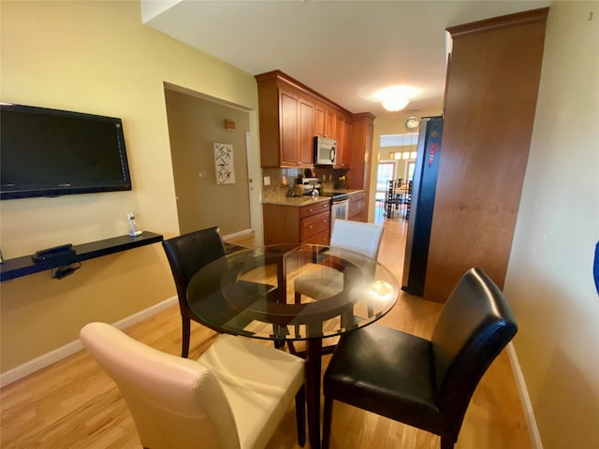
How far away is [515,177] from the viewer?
1944 millimetres

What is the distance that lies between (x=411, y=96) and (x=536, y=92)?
2.10 metres

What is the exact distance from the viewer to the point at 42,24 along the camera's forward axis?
4.79 feet

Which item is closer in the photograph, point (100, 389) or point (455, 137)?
point (100, 389)

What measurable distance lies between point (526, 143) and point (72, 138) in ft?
10.5

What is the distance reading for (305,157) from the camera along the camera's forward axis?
3.66 metres

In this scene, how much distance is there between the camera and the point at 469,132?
2031 mm

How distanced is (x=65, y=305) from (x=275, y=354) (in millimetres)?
1643

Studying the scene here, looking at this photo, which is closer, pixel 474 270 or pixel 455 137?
pixel 474 270

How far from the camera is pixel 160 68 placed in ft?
6.68

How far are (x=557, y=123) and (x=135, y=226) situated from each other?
2.90 meters

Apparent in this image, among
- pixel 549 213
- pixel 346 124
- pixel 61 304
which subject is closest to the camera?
pixel 549 213

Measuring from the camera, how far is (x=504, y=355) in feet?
5.80

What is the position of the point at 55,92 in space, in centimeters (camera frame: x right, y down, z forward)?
(-152, -82, 154)

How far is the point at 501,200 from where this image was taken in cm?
201

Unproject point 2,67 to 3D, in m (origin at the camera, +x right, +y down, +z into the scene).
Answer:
(-1.62, -0.86, 1.35)

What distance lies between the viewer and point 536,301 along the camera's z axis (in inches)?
55.8

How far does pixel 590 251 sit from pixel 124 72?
2.86 m

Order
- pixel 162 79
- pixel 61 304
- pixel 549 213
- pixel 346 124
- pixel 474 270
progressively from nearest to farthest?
pixel 474 270, pixel 549 213, pixel 61 304, pixel 162 79, pixel 346 124

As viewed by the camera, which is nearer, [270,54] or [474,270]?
[474,270]

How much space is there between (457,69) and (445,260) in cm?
162

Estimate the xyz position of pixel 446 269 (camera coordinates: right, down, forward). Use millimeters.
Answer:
(1380, 425, 2320)

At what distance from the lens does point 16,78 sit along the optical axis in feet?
4.59
